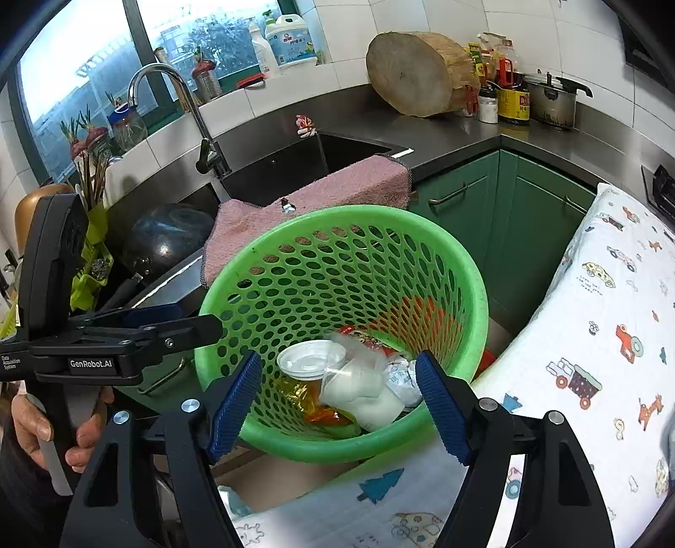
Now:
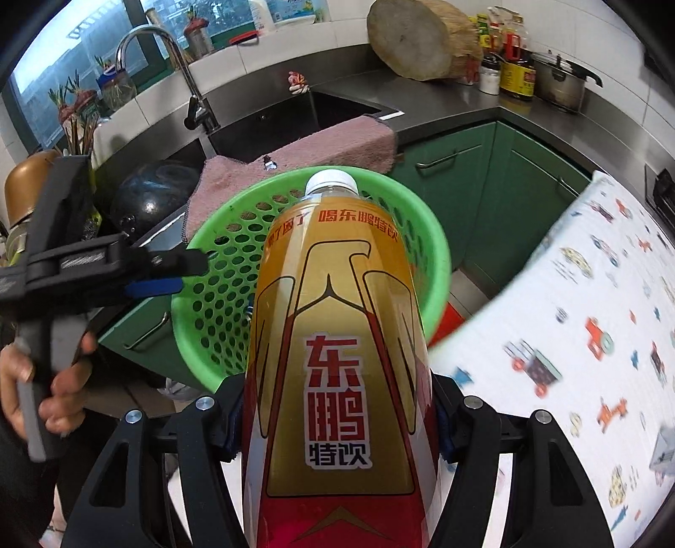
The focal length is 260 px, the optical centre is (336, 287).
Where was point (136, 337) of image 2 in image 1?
[151, 382]
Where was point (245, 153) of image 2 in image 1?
[258, 197]
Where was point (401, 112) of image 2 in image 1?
[410, 149]
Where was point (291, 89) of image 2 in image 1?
[300, 133]
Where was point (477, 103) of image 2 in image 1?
[479, 134]
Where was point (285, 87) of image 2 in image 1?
[293, 130]
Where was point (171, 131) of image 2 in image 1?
[182, 174]
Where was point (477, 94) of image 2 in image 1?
[477, 124]
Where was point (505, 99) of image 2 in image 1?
[504, 127]
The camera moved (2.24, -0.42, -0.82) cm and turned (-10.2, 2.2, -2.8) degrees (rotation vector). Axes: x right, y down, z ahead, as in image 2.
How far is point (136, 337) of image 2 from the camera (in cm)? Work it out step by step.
Same point in image 1: (151, 382)
Lens distortion: too large to triangulate
Depth ≈ 37.1 cm
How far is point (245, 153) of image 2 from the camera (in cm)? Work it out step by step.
Same point in image 1: (258, 197)
Lens distortion: too large to triangulate
Depth ≈ 64.1 cm
